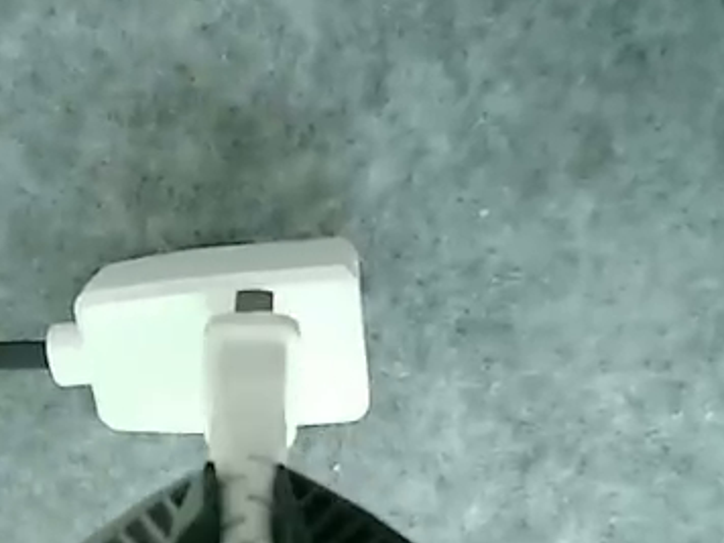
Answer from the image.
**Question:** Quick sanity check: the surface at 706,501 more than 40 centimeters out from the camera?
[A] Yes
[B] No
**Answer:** B

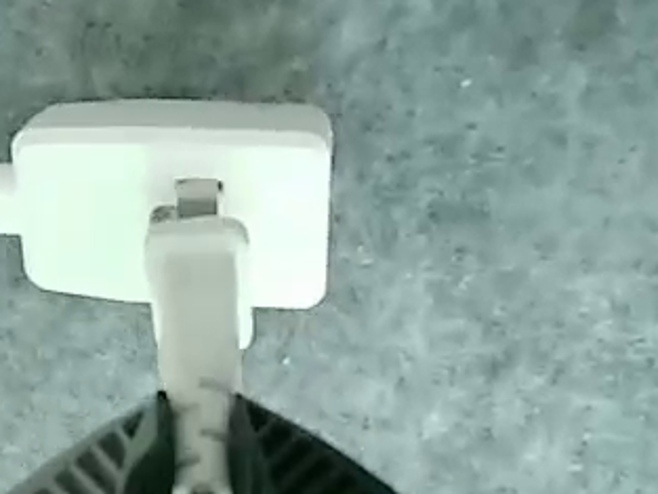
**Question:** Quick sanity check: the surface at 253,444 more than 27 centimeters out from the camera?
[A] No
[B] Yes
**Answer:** A

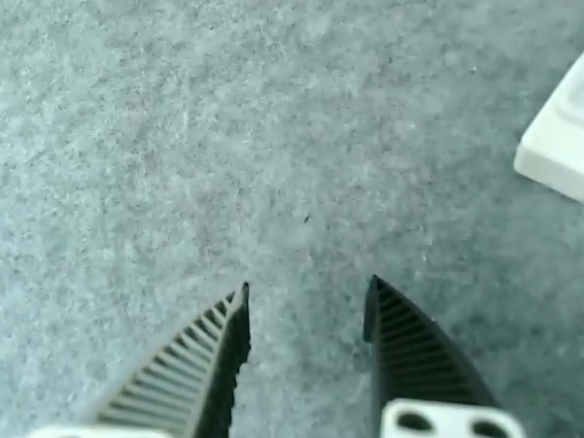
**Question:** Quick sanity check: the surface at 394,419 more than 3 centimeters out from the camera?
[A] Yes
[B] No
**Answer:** A

